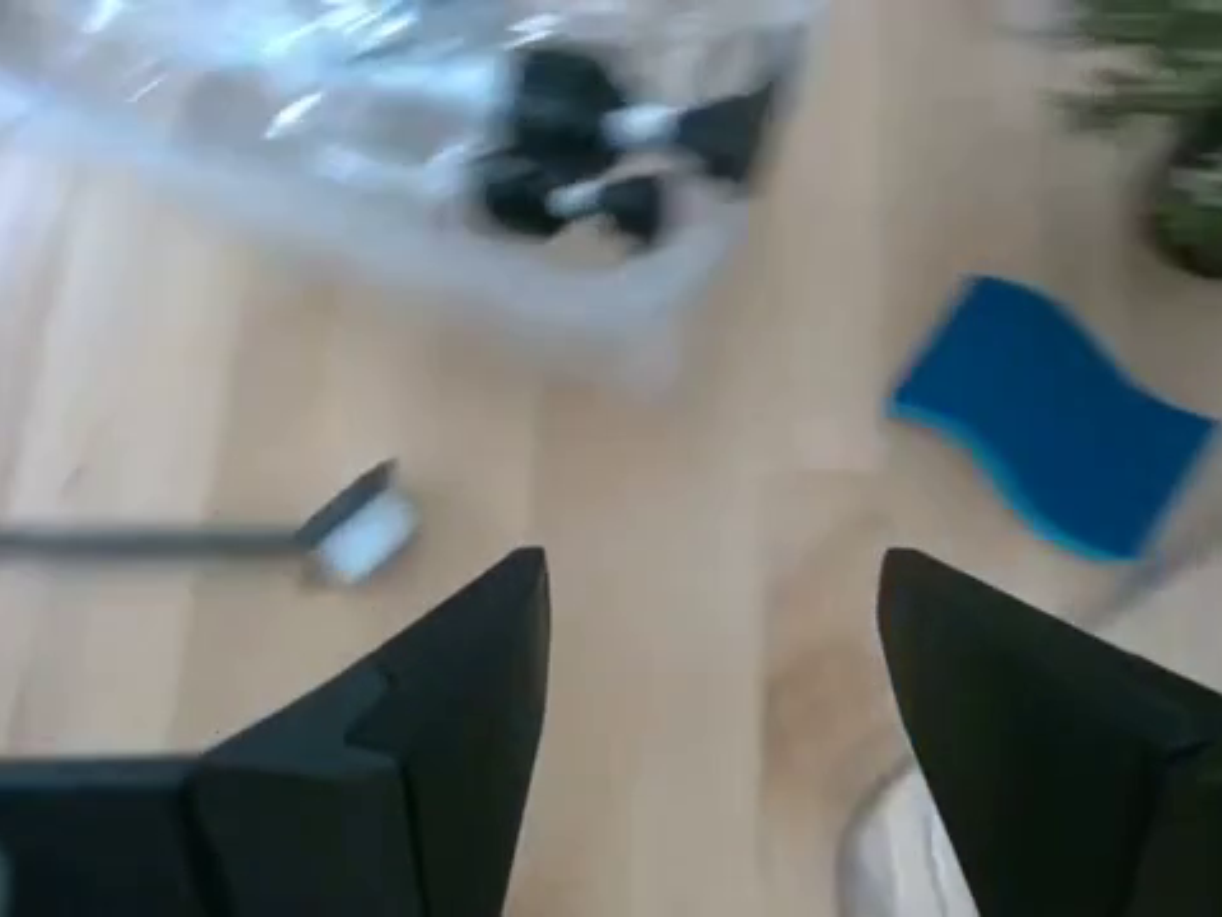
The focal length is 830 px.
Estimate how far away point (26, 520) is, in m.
0.356
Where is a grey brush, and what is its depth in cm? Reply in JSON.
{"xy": [194, 533], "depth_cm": 34.5}
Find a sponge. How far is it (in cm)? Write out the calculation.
Pixel: (1057, 447)
Edges: (932, 332), (1169, 509)
Size in the image = √((1169 − 932)² + (509 − 332)²) = 296 px
Actual size ≈ 10.8 cm
Depth = focal length × actual size ÷ size in the image = 830 × 10.8 ÷ 296 = 30.3 cm
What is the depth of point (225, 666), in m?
0.332
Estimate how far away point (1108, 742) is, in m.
0.061
